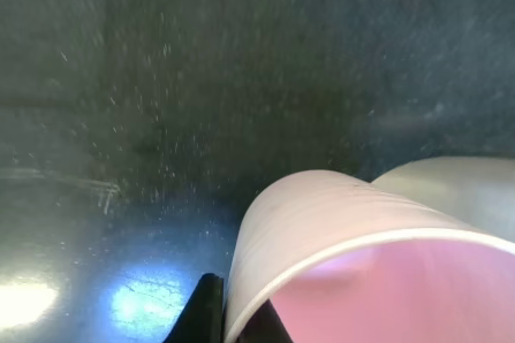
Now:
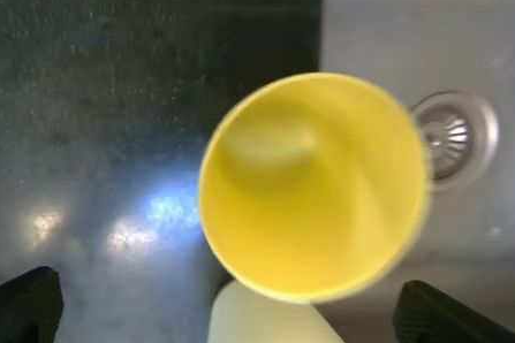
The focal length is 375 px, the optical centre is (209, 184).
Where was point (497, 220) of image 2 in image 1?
out of view
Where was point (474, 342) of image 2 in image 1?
on the gripper
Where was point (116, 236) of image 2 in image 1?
out of view
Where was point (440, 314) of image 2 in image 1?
on the gripper
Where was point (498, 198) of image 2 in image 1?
out of view
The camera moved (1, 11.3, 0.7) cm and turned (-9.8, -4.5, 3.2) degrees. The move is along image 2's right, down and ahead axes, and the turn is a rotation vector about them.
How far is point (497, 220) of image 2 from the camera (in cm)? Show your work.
Match in image 1: out of view, so can't triangulate
Depth by eye ≈ 22.4 cm
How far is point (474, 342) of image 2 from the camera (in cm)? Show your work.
Match in image 1: it moves with the camera, so can't triangulate
Depth by eye ≈ 6.2 cm
